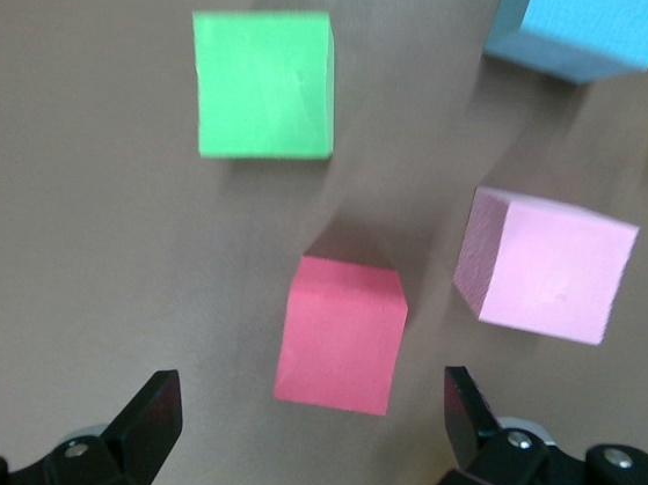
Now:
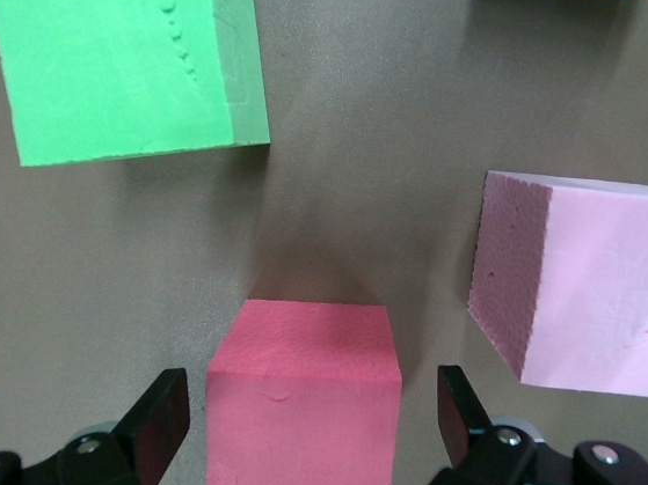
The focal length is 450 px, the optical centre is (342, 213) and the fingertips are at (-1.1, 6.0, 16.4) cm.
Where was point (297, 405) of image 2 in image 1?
[341, 319]
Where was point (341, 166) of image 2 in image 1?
[378, 172]
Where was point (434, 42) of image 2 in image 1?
[451, 97]
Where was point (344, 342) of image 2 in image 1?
[371, 286]
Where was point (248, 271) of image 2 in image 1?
[306, 236]
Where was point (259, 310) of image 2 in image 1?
[314, 262]
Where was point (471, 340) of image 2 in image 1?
[453, 301]
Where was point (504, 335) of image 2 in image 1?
[474, 292]
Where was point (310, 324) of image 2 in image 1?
[349, 274]
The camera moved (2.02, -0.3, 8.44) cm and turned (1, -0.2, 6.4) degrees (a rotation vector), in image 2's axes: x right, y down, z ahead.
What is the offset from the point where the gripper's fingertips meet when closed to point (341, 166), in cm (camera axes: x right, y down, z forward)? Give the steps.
Match in image 1: (378, 172)
Lens distortion: small
Without the rotation = (378, 172) rotated by (-1, 0.2, -6.4) degrees = (375, 176)
Disparity in x = 375 − 341 = 34 px
Pixels from centre = 375 − 342 = 33 px
Depth = (focal length × move right − pixels from centre × move ahead) ÷ disparity = (450 × 2.02 − 33 × 8.44) ÷ 34 = (909 − 278.52) ÷ 34 = 630.48 ÷ 34 = 18.5 cm
Right of the camera = (x − centre x) × depth ÷ focal length = (341 − 342) × 18.5 ÷ 450 = 0.0 cm
Down from the camera = (y − centre y) × depth ÷ focal length = (166 − 213) × 18.5 ÷ 450 = -1.9 cm
Offset = (right, down, depth) − fingertips = (0.0, -1.9, 18.5) − (-1.1, 6.0, 16.4) = (1.1, -7.9, 2.1) cm
Between the fingers? no
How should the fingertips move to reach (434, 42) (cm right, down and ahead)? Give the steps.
Match in image 1: (451, 97)
Lens distortion: small
Without the rotation = (451, 97) rotated by (-1, 0.2, -6.4) degrees = (439, 94)
Disparity in y = 94 − 42 = 52 px
Pixels from centre = 94 − 213 = -119 px
Depth = (focal length × move down − pixels from centre × move ahead) ÷ disparity = (450 × (-0.3) − (-119) × 8.44) ÷ 52 = (-135 − (-1004.36)) ÷ 52 = 869.36 ÷ 52 = 16.7 cm
Right of the camera = (x − centre x) × depth ÷ focal length = (434 − 342) × 16.7 ÷ 450 = 3.4 cm
Down from the camera = (y − centre y) × depth ÷ focal length = (42 − 213) × 16.7 ÷ 450 = -6.3 cm
Offset = (right, down, depth) − fingertips = (3.4, -6.3, 16.7) − (-1.1, 6.0, 16.4) = (4.5, -12.3, 0.3) cm
Between the fingers? no
